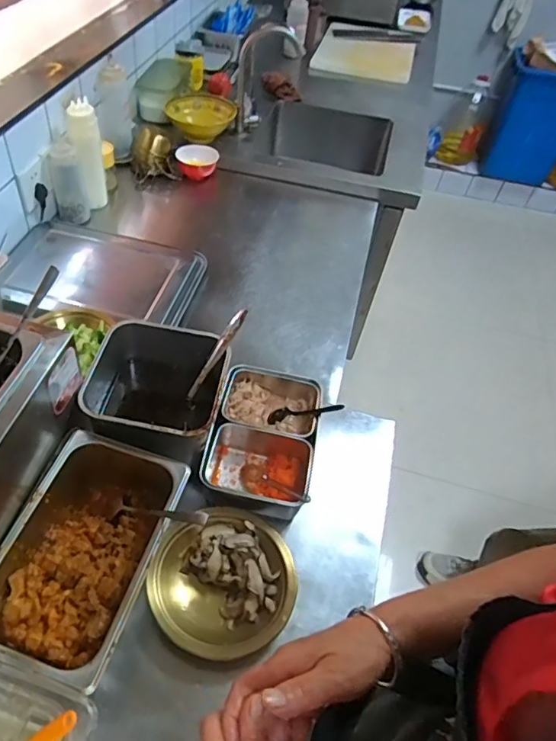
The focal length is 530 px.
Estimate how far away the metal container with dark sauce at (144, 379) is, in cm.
76.1
